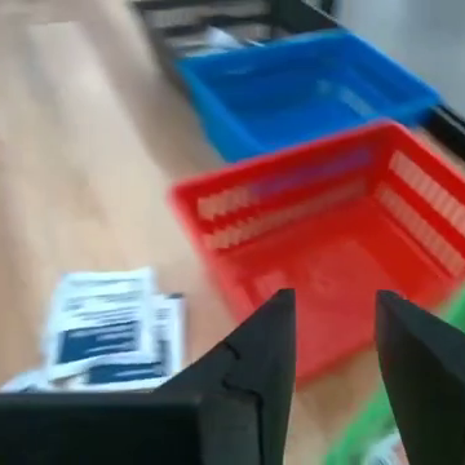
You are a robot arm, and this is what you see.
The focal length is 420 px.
How far ahead along the tool axis is the small white packet near [102, 317] from the TCP?
8.8 cm.
From the jaws, how far left or right is the small white packet near [102, 317]?
Left: 10.9 cm.
The small white packet near [102, 317] - up or down from the gripper axis in the wrist image?
Down.
Question for the scene: gripper goes 20 cm ahead in its facing direction — is the red basket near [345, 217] still beyond it? (Y/N)
N.
The red basket, left or right of the fingertips, and how much?
Right: 2.2 cm.
